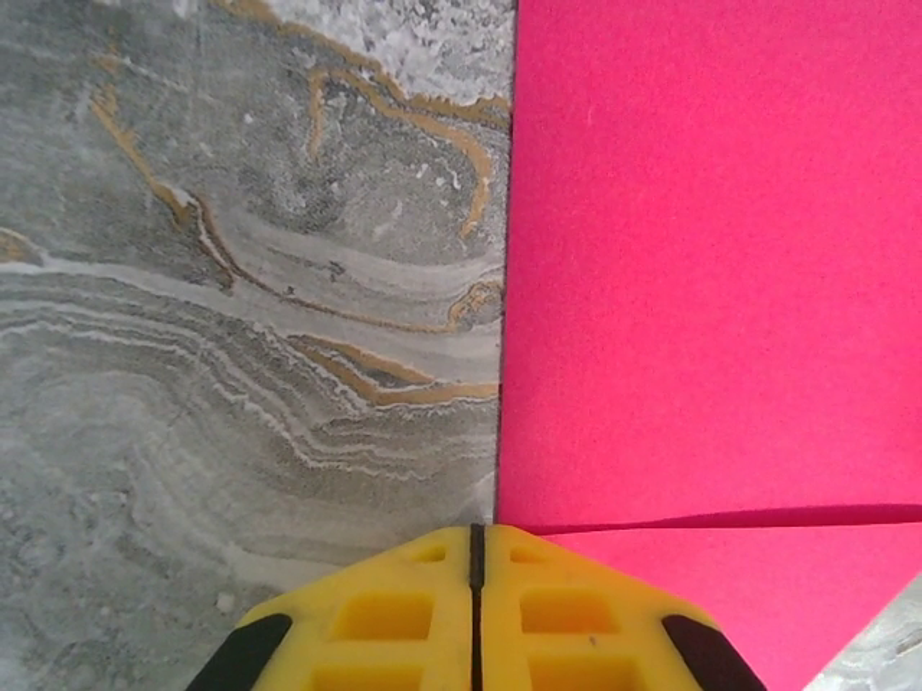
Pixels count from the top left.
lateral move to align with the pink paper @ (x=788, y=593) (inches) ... 2.5 to the right
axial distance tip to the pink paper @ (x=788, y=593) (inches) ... 0.5
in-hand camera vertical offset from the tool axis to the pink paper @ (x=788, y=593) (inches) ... 0.9 down
